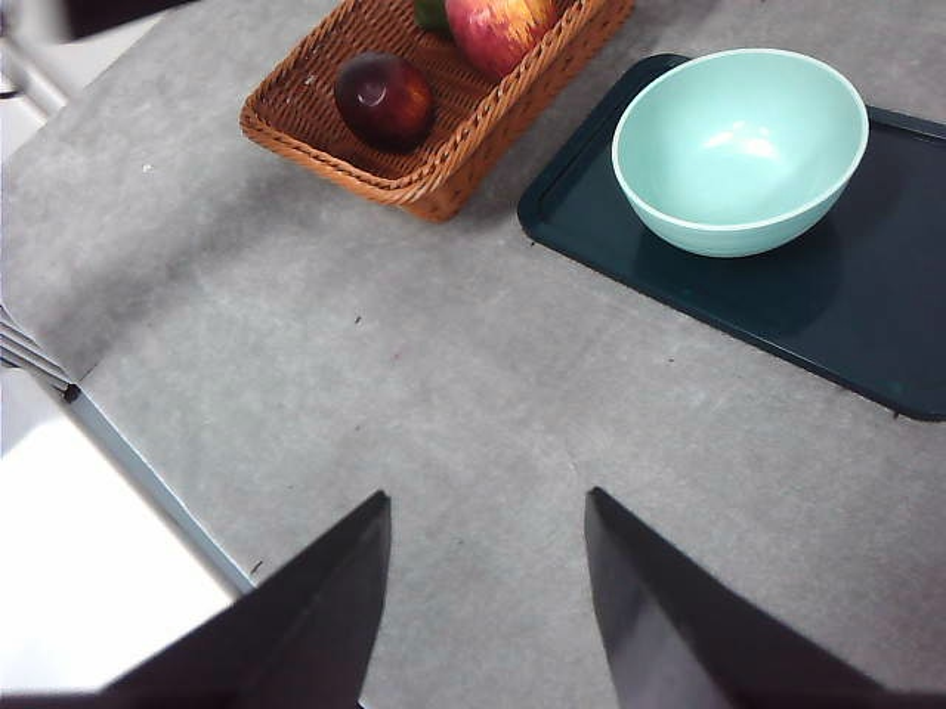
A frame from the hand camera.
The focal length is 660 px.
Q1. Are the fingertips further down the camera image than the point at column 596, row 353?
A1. Yes.

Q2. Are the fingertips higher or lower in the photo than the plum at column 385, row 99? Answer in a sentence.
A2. In the photo, the fingertips appear lower than the plum at column 385, row 99.

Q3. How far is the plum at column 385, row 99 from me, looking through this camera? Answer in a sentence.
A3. The depth of the plum at column 385, row 99 is 44.5 centimetres.

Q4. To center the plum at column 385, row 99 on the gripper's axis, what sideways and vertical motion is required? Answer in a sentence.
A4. In its own frame, the gripper should go toward the plum at column 385, row 99 by 6.6 centimetres to the left and 6.8 centimetres up.

